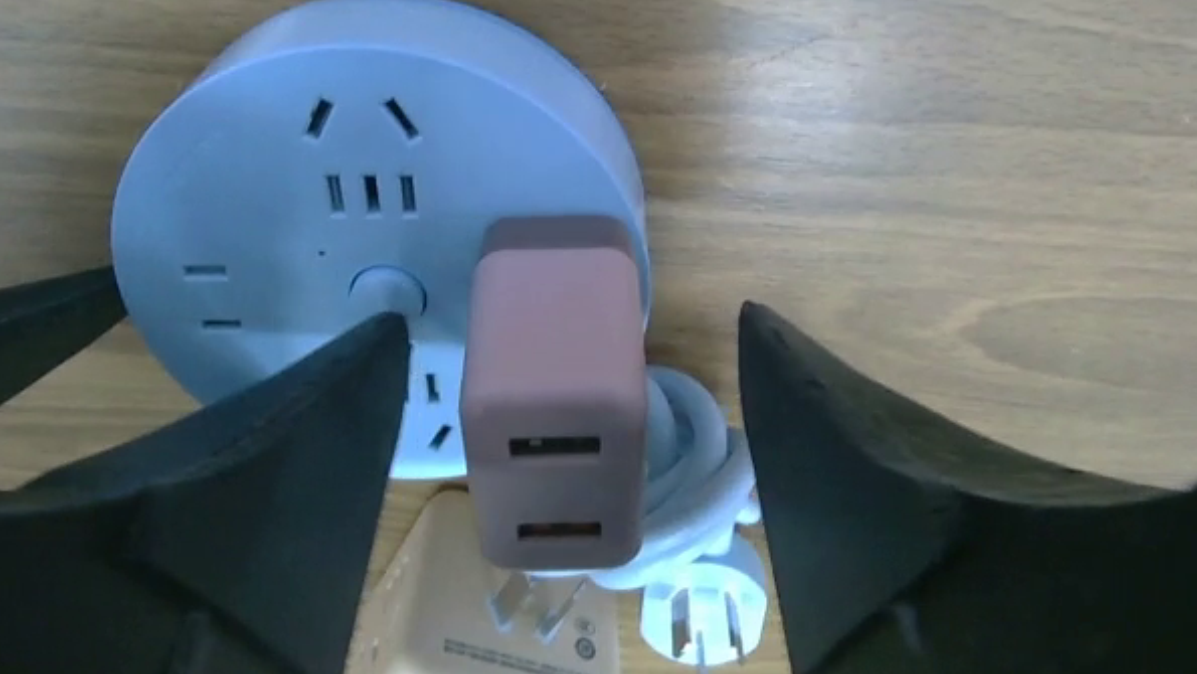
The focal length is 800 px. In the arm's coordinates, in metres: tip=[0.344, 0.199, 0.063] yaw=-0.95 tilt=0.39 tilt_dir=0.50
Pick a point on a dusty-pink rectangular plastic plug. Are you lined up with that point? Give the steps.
Dusty-pink rectangular plastic plug: pixel (552, 385)
Spot straight below the gripper: (571, 327)
Offset right in the picture ≈ -0.003 m
Offset up in the picture ≈ 0.021 m (as if seen from straight overhead; perspective puts the point's pixel below the landing spot)
Picture right, in the arm's axes = (cos(yaw), sin(yaw)) = (cos(-0.95), sin(-0.95)) = (0.582, -0.813)
Picture up, in the arm's axes = (-sin(yaw), cos(yaw)) = (0.813, 0.582)
Move = offset right · picture right + offset up · picture up = -0.003 · (0.582, -0.813) + 0.021 · (0.813, 0.582) = (0.015, 0.015) m
Goal = tip + move = (0.344, 0.199) + (0.015, 0.015) = (0.359, 0.214) m
Length of the move = √(0.015² + 0.015²) = 0.021 m
Lined up (within 0.02 m)? 0.021 ≥ 0.02, so no
